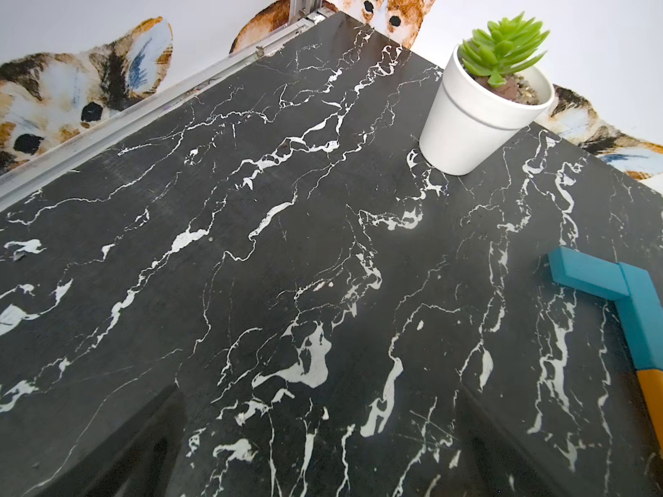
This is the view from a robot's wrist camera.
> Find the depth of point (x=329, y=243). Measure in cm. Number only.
23.3
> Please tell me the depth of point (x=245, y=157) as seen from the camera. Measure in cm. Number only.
25.6
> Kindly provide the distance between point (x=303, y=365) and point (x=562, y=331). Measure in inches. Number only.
8.5
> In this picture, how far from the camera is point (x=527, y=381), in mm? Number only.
215
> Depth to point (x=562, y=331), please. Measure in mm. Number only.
240
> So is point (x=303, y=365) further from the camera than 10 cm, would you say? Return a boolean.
true
